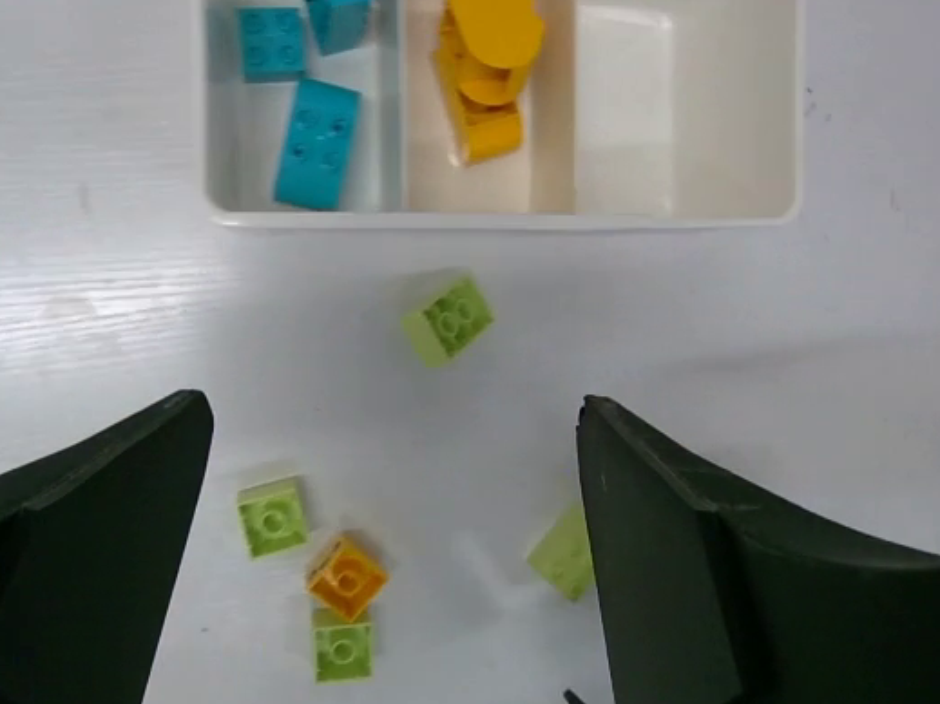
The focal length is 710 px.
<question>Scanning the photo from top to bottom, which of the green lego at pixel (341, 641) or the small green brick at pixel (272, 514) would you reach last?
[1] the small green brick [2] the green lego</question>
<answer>[2]</answer>
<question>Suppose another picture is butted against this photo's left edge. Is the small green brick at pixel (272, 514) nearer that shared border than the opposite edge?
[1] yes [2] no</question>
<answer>[1]</answer>
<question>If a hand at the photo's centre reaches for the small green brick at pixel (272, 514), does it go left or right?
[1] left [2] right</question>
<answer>[1]</answer>
